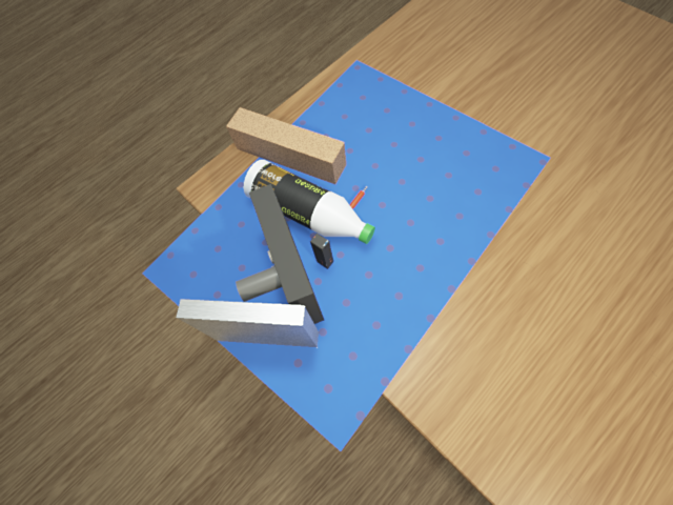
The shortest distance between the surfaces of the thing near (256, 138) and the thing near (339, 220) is 25 mm.
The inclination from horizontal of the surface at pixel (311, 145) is 0°.
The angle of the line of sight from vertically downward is 24°.
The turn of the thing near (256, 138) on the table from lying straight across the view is 26°.
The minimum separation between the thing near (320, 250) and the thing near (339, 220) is 19 mm.
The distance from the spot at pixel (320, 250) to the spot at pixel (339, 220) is 61 mm.
